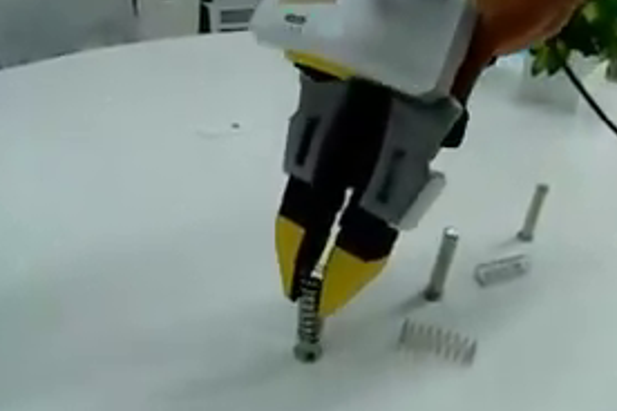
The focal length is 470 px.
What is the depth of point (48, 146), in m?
0.48
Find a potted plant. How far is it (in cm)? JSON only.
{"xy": [613, 27], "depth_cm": 73.4}
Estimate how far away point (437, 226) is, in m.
0.44
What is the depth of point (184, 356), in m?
0.27
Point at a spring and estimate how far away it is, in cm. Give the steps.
Pixel: (419, 338)
Opposite edges: (401, 332), (474, 351)
Size in pixels = √((474 - 401)² + (351 - 332)²) = 75 px
Real size ≈ 5.2 cm
Distance from the camera = focal length · real size / size in pixels = 470 · 5.2 / 75 = 32.6 cm
